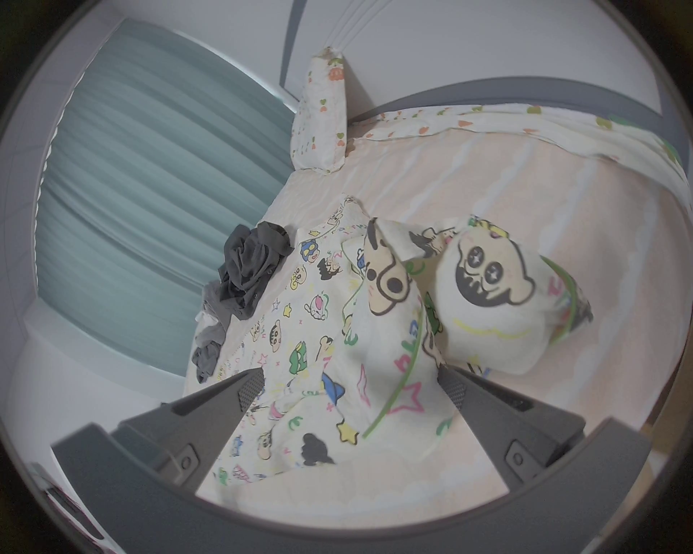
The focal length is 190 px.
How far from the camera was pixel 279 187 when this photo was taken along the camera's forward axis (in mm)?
1353

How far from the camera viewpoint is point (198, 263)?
135.4 cm

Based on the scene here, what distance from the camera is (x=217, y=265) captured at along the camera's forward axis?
4.703ft

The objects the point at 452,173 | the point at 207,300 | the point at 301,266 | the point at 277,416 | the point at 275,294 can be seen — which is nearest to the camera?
the point at 277,416

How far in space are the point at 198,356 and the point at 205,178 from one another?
1.25m

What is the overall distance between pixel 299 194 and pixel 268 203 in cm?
91.7

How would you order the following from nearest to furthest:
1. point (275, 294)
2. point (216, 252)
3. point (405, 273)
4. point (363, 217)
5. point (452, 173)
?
point (405, 273), point (452, 173), point (363, 217), point (275, 294), point (216, 252)

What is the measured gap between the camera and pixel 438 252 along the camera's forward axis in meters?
0.11

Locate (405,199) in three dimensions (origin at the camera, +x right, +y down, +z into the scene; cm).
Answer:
(8.2, -10.7, 24.0)

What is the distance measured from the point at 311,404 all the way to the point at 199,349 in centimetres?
61.6

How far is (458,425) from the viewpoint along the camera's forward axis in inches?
3.34

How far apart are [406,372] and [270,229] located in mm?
413

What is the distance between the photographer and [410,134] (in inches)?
12.09

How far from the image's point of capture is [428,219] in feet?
0.66

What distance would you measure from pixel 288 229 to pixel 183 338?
208.7 centimetres

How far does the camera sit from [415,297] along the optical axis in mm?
91

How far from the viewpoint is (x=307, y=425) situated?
142 mm

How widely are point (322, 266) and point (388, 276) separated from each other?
196 mm

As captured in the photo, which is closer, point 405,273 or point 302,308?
point 405,273

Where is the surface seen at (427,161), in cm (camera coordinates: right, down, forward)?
(12.1, -17.2, 23.7)

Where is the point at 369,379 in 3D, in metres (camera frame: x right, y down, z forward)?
(0.013, 0.057, 0.097)

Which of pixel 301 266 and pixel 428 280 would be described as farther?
pixel 301 266
